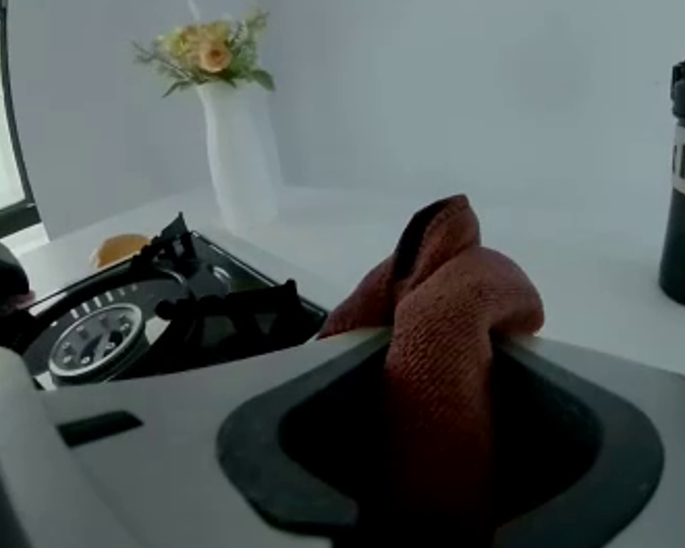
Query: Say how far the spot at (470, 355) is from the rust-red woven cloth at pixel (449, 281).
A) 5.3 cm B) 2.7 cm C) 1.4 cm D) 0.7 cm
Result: B
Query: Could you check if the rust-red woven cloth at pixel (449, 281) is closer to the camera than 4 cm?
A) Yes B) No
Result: B
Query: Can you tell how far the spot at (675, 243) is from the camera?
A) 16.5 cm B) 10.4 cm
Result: A
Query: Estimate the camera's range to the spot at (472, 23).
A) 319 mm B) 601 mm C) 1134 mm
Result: B
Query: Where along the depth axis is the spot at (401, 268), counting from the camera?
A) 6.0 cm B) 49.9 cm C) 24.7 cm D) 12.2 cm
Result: D
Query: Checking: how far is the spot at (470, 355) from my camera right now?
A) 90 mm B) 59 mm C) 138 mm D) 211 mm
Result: A
